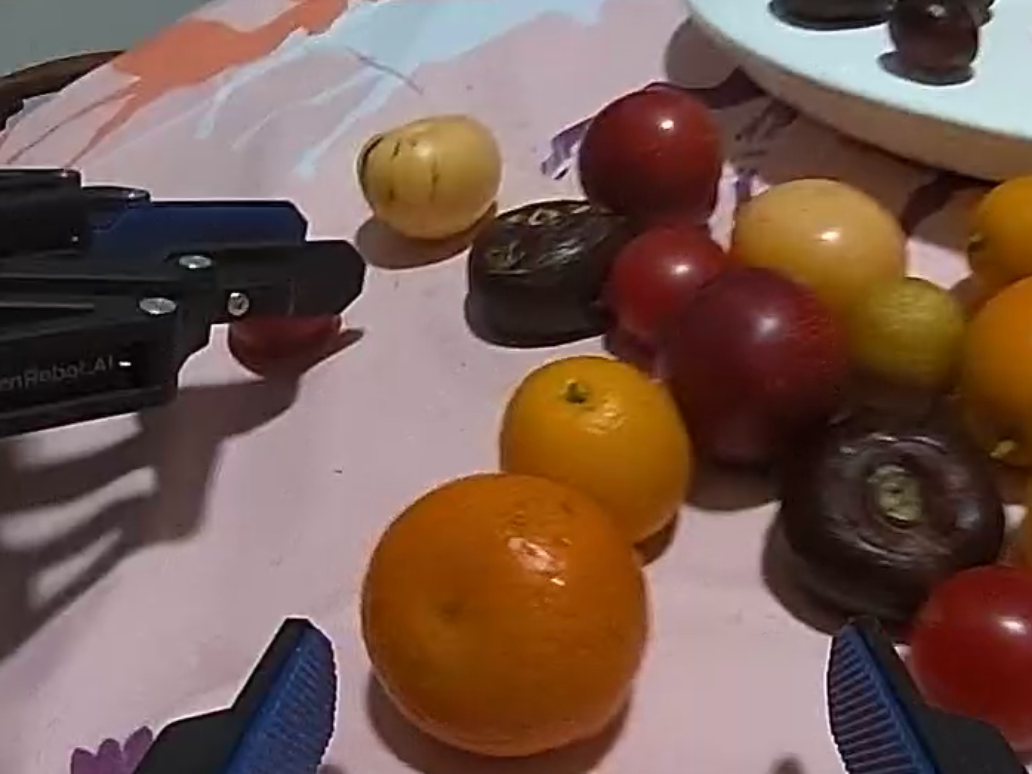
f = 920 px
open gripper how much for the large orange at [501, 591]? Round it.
about 4cm
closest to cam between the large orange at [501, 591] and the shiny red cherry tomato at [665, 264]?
the large orange
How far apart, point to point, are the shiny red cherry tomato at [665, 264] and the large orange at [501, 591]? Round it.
about 10cm
